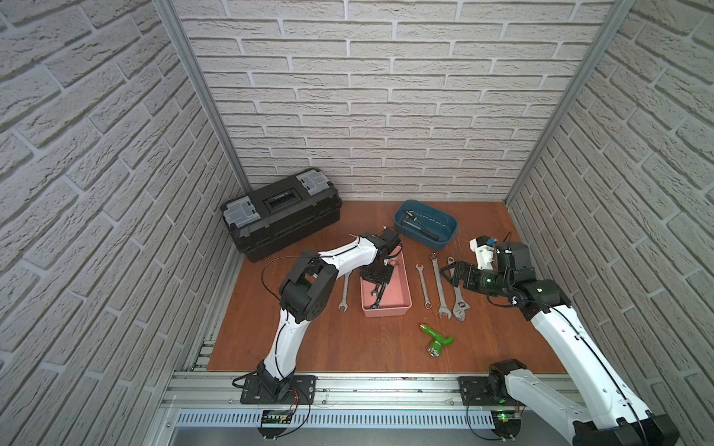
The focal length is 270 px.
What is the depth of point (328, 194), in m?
1.013
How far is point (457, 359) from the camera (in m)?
0.814
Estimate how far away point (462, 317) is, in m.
0.886
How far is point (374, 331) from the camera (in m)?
0.865
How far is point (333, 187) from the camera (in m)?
1.039
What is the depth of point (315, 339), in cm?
84.7
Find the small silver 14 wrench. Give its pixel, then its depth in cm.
(427, 304), 91.4 cm
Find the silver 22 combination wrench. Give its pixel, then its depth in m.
(443, 310), 0.904 m
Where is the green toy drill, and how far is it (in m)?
(435, 348), 0.799 m
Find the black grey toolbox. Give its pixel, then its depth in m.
(262, 221), 0.921 m
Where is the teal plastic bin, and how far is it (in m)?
(422, 223), 1.137 m
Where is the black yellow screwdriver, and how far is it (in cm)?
(408, 212), 116.0 cm
